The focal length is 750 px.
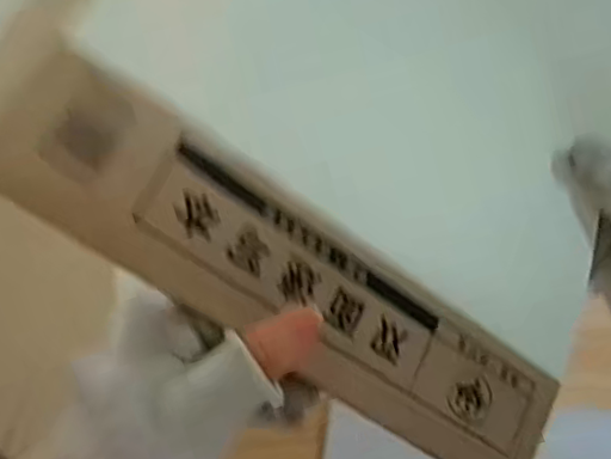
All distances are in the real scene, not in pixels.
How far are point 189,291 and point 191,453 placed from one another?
0.064m

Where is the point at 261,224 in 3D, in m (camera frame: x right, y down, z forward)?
(-0.016, -0.001, 0.291)

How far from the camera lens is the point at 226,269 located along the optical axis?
281 mm

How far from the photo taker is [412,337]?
1.033 ft

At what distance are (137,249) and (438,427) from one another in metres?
0.150

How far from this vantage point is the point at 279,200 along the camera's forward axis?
29.7 cm

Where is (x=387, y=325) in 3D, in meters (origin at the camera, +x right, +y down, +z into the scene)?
(0.035, 0.041, 0.310)

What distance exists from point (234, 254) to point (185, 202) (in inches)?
1.04

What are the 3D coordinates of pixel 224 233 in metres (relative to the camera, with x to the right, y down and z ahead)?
(-0.030, 0.003, 0.284)

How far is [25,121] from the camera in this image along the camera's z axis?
0.838ft

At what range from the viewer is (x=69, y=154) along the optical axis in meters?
0.260

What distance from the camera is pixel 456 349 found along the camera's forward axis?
32.6 centimetres

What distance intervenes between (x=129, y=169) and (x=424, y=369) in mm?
147

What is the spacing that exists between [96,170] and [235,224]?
0.176 ft

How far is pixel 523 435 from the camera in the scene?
0.338 meters

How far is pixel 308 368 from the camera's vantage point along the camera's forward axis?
0.290 m

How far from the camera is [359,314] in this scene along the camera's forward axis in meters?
0.305
